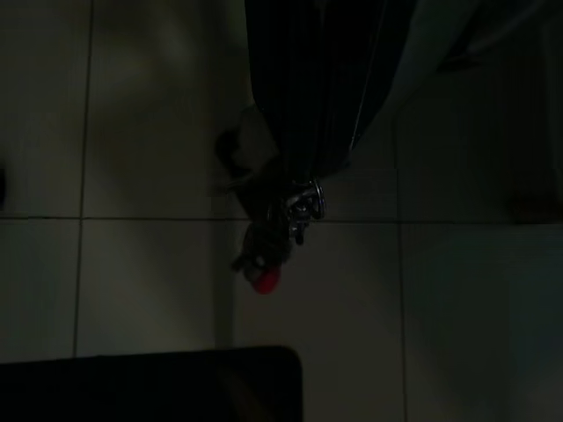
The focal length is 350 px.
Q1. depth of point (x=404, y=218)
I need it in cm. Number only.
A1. 72.3

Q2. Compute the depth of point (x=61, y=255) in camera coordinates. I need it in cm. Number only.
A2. 58.2

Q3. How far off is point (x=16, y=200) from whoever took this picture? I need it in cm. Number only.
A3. 57.7

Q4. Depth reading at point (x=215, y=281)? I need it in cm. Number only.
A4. 62.2

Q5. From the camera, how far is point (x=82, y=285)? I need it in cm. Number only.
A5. 58.4

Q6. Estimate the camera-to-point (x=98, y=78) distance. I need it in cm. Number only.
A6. 59.9

